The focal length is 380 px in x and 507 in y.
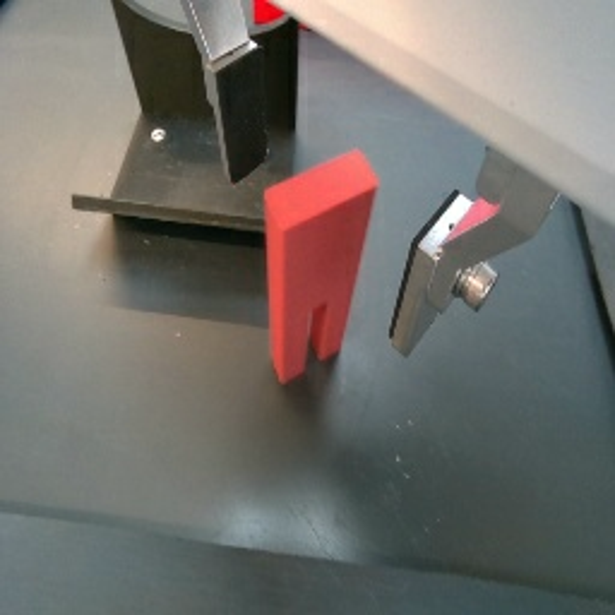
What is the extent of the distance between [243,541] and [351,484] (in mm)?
57

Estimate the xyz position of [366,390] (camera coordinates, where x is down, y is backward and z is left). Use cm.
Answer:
(3.5, -21.1, -3.7)

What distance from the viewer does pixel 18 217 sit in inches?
9.81

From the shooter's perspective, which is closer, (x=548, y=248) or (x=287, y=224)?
(x=287, y=224)

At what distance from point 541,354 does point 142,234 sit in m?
0.258

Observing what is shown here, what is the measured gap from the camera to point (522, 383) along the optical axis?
0.712 ft

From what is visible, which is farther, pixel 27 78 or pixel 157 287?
pixel 27 78

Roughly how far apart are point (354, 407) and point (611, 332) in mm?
169

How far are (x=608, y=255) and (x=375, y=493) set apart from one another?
19.6 centimetres

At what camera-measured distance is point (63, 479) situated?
0.186 metres

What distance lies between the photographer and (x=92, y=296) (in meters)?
0.228

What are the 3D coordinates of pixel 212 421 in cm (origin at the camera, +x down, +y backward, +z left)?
(4.6, -20.1, 4.7)

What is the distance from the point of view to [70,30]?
0.333m

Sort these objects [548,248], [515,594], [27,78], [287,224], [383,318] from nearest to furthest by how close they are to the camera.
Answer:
[287,224] < [515,594] < [383,318] < [548,248] < [27,78]

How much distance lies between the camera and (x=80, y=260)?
0.238 meters

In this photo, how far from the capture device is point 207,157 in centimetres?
26.7

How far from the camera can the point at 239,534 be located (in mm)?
180

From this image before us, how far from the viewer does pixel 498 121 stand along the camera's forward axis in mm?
66

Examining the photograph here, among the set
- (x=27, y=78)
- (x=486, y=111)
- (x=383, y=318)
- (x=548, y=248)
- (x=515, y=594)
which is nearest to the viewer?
(x=486, y=111)

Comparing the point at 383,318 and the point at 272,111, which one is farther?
the point at 272,111

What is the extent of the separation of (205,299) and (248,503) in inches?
3.73

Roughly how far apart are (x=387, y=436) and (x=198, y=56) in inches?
8.60

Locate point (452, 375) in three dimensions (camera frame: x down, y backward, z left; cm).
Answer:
(3.0, -21.7, -8.8)
